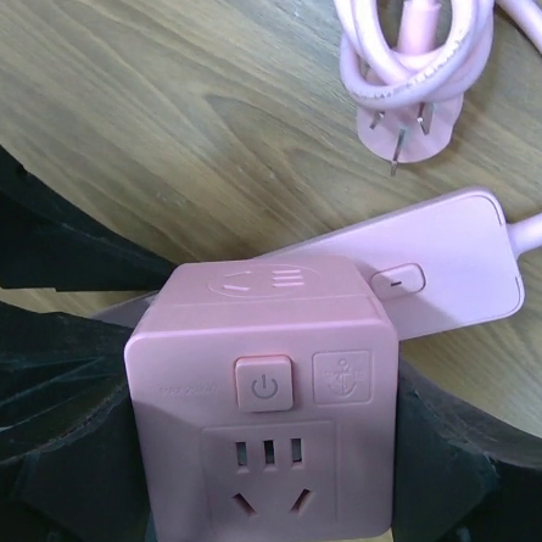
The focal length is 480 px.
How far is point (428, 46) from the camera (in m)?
0.145
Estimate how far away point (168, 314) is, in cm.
11.1
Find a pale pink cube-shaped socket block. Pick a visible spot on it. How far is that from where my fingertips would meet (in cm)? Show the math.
Where the fingertips would meet: pixel (271, 358), depth: about 14.9 cm
Pale pink cube-shaped socket block: pixel (263, 359), depth: about 10.1 cm
Ahead = object depth - fingertip depth = 10.1 - 14.9 = -4.8 cm
Right of the fingertips: about 0.0 cm
Down from the fingertips: about -0.6 cm
Straight-line distance = sqrt(ahead^2 + right^2 + down^2) = sqrt((-4.8)^2 + 0.0^2 + (-0.6)^2) = 4.8 cm
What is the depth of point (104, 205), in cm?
24.6
